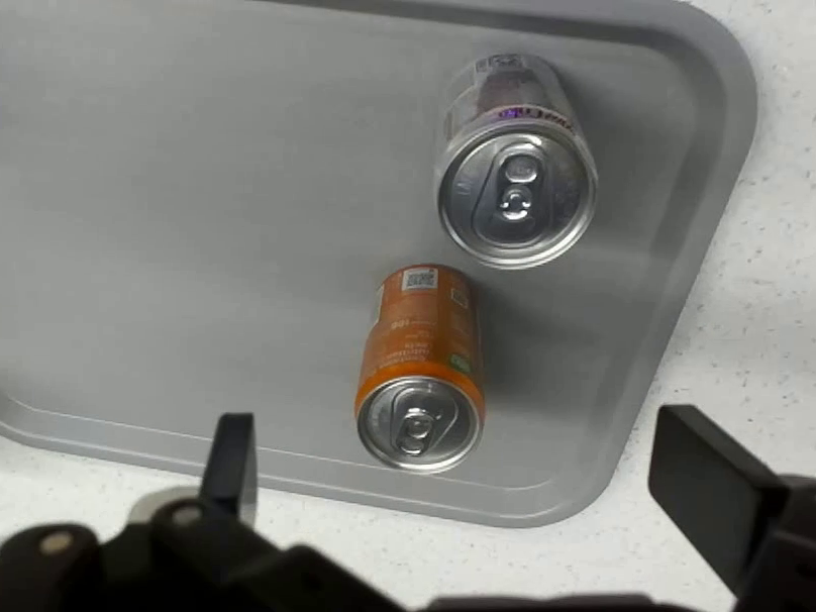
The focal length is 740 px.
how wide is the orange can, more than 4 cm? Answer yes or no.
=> Yes
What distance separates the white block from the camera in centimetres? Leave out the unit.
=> White block not visible
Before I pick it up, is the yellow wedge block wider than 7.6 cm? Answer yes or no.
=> Not found
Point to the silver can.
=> (x=517, y=167)
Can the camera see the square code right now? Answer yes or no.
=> Yes
